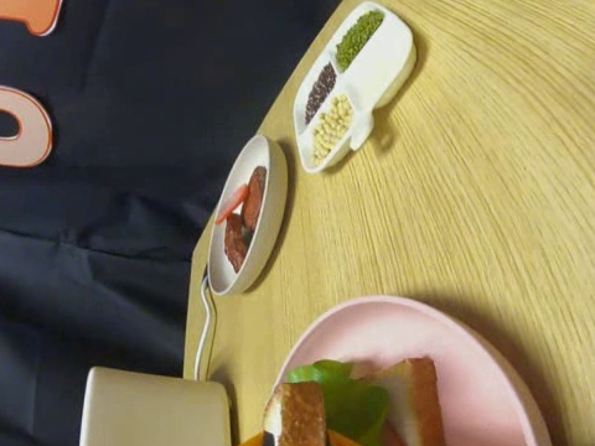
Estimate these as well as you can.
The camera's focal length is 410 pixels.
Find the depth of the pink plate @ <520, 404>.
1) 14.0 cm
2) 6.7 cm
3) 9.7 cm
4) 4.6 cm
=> 3
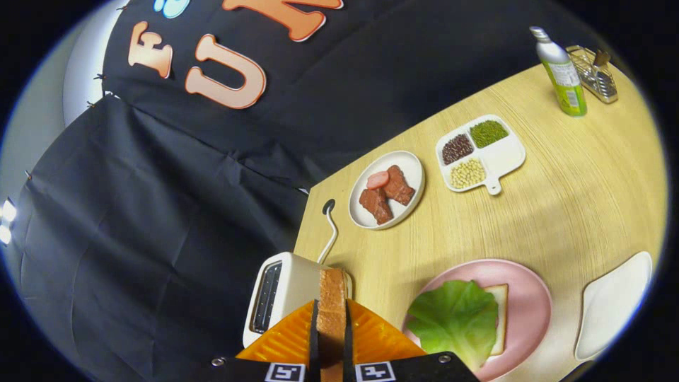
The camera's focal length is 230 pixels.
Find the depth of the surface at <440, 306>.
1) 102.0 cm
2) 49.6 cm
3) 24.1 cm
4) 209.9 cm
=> 3
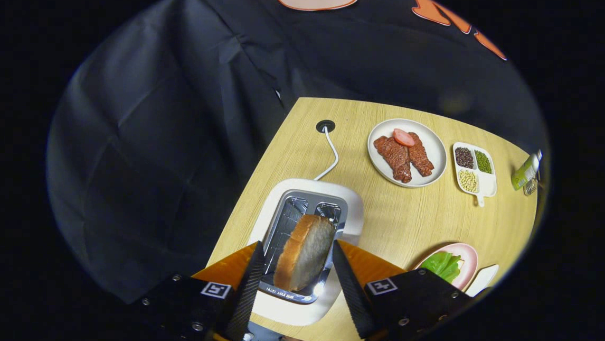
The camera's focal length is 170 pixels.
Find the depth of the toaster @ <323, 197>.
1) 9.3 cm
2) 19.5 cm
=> 2
